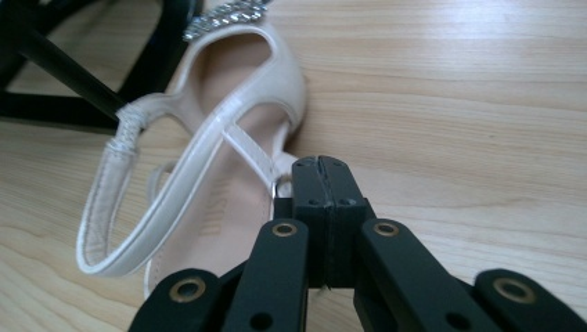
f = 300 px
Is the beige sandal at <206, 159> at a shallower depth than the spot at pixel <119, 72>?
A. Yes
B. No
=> A
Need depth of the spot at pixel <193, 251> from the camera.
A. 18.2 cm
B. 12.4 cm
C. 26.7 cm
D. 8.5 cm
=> A
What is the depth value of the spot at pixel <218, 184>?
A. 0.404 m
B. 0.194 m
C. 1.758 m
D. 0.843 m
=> B
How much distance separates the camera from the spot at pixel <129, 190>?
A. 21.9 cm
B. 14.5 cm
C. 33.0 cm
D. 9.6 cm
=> A
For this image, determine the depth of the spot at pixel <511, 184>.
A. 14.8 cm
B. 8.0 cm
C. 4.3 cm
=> A
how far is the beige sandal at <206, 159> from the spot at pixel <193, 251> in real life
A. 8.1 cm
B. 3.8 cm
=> A
